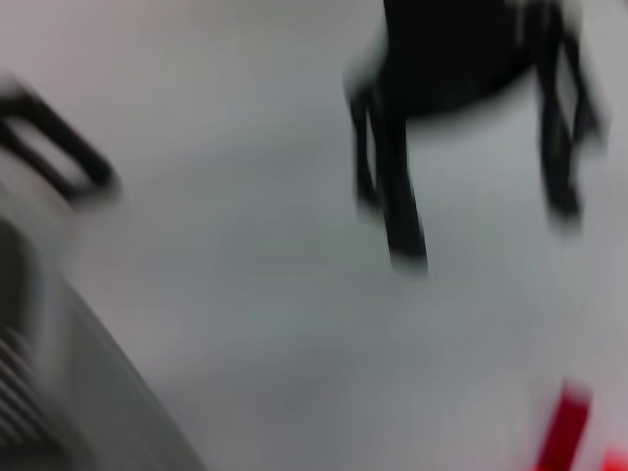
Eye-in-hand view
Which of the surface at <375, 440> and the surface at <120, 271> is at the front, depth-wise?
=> Should be the surface at <375, 440>.
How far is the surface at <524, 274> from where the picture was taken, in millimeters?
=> I'd say 388 millimetres.
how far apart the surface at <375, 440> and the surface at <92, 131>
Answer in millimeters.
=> Best guess: 357 millimetres.
